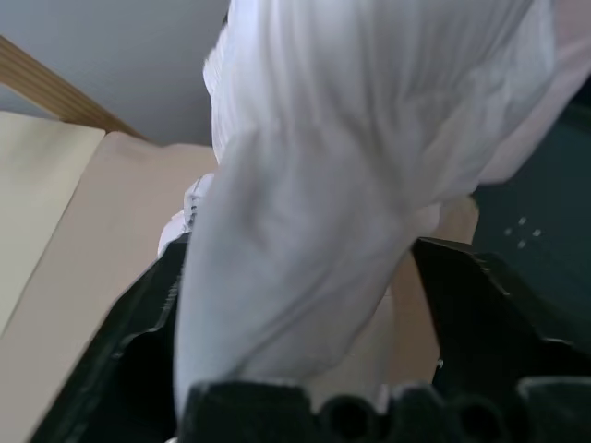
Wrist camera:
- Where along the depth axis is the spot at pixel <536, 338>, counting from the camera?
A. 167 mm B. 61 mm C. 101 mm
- B
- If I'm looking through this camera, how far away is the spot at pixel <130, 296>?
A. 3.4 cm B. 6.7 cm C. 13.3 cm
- B
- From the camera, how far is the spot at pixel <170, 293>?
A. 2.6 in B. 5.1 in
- A
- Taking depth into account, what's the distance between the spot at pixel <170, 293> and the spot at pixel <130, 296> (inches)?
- 0.3 in.
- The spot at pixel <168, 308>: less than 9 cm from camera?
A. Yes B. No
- A
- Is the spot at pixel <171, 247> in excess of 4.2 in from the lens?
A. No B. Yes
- A
